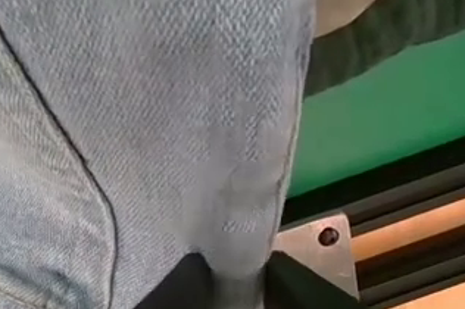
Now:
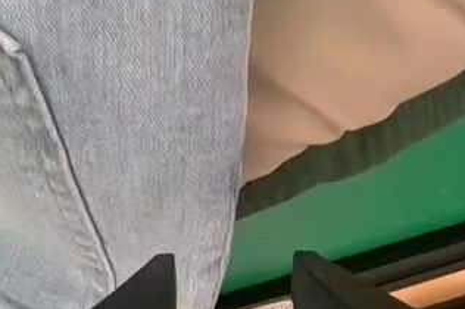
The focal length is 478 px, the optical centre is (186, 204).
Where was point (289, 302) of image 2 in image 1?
[339, 219]
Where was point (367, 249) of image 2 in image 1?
[438, 147]
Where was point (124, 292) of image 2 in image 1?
on the gripper
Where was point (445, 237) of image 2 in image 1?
out of view
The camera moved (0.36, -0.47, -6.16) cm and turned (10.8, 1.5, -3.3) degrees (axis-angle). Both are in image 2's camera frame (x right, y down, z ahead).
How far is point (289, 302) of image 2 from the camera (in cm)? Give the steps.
Same point in image 1: (339, 219)
Lens distortion: small
Without the rotation = (339, 219) rotated by (-10.8, -1.5, 3.3) degrees = (325, 319)
Parallax in x = 325 − 289 = 36 px
Pixels from centre = 325 − 186 = 139 px
Depth = (focal length × move right − pixels from centre × move ahead) ÷ parallax = (478 × 0.36 − 139 × (-6.16)) ÷ 36 = (172.08 − (-856.24)) ÷ 36 = 1028.32 ÷ 36 = 28.6 cm
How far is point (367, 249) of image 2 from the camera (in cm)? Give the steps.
Same point in image 1: (438, 147)
Lens distortion: small
Without the rotation = (438, 147) rotated by (-10.8, -1.5, 3.3) degrees = (422, 252)
Parallax in x = 422 − 367 = 55 px
Pixels from centre = 422 − 186 = 236 px
Depth = (focal length × move right − pixels from centre × move ahead) ÷ parallax = (478 × 0.36 − 236 × (-6.16)) ÷ 55 = (172.08 − (-1453.76)) ÷ 55 = 1625.84 ÷ 55 = 29.6 cm
